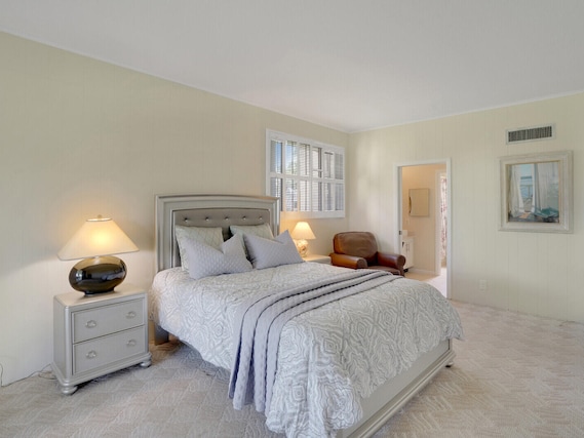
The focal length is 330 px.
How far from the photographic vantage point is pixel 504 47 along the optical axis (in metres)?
2.68

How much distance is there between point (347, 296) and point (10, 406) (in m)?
2.33

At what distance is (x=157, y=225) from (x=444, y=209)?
6.12m

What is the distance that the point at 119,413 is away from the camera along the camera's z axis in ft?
6.75

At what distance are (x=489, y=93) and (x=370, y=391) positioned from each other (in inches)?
140

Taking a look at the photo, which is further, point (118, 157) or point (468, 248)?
point (468, 248)

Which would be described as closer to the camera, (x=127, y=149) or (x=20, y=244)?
(x=20, y=244)

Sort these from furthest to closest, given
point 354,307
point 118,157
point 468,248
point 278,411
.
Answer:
point 468,248, point 118,157, point 354,307, point 278,411

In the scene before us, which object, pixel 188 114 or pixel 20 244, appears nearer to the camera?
pixel 20 244

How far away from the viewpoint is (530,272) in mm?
3998

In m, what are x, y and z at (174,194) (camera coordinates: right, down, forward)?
(-1.19, -0.25, 3.33)

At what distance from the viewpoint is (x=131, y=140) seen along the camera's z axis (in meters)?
3.03

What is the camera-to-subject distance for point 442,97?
12.7ft

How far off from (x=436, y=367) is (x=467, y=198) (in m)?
2.72

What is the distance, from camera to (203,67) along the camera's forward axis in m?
3.03

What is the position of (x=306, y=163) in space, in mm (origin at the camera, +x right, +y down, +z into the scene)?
(206, -807, 4785)

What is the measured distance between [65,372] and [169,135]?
220 centimetres

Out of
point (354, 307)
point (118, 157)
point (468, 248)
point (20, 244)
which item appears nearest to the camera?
point (354, 307)

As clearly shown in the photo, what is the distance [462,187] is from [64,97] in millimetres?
4579

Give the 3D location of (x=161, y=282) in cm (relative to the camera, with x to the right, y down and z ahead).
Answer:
(-116, 56, 290)

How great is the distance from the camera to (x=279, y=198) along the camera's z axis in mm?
4268

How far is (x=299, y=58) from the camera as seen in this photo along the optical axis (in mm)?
2860

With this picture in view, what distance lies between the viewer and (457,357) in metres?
2.88
